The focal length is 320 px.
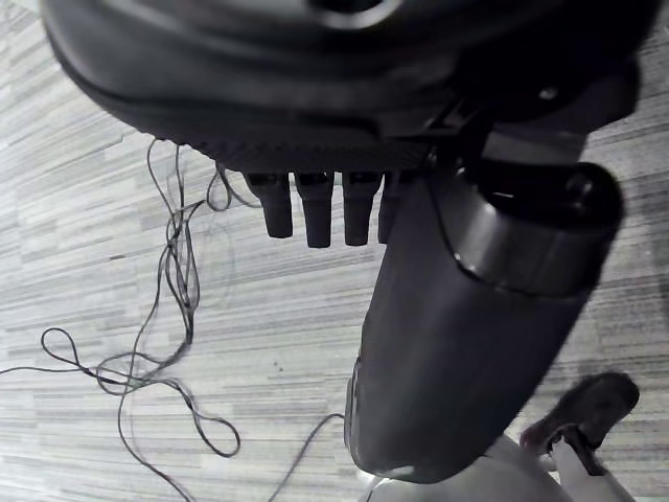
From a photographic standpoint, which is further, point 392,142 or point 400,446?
point 400,446

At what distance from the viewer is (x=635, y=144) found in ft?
1.701

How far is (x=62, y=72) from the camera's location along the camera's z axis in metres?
0.973

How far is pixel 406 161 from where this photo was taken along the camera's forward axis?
66 millimetres

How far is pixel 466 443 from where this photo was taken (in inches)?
3.65

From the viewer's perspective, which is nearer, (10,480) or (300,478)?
(300,478)

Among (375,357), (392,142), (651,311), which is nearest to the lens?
(392,142)

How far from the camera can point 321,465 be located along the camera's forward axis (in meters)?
0.656

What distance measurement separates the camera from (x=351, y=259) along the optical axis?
2.124 feet

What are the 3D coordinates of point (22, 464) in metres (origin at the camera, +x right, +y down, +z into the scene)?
(-1.077, 0.668, 1.016)

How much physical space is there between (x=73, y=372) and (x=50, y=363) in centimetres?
11.3

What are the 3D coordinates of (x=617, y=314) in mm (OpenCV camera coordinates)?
(431, 82, 504)

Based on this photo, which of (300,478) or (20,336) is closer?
(300,478)

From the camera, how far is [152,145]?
0.841 metres

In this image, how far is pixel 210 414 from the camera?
0.758 meters

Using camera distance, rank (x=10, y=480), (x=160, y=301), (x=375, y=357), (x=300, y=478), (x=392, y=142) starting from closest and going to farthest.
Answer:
(x=392, y=142) → (x=375, y=357) → (x=300, y=478) → (x=160, y=301) → (x=10, y=480)

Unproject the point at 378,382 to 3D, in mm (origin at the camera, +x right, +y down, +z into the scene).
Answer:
(9, 35, 93)

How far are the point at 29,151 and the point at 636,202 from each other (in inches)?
63.41

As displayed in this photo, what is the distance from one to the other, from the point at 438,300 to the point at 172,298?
0.881 meters

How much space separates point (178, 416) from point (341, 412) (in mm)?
443

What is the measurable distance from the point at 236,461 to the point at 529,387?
838 mm

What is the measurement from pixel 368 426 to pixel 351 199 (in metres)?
0.084

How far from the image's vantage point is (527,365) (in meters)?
0.066
